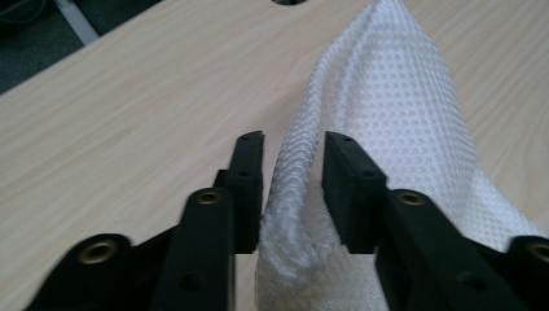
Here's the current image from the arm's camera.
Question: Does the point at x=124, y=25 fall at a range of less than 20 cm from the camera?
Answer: Nope.

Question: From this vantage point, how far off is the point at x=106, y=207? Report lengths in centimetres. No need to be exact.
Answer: 20 cm.

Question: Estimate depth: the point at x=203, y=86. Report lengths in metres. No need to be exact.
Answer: 0.24 m.

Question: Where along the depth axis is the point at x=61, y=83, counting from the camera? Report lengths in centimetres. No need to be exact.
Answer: 25 cm.

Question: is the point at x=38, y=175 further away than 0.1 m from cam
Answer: Yep.

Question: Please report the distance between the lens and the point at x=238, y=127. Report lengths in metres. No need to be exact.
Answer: 0.22 m.

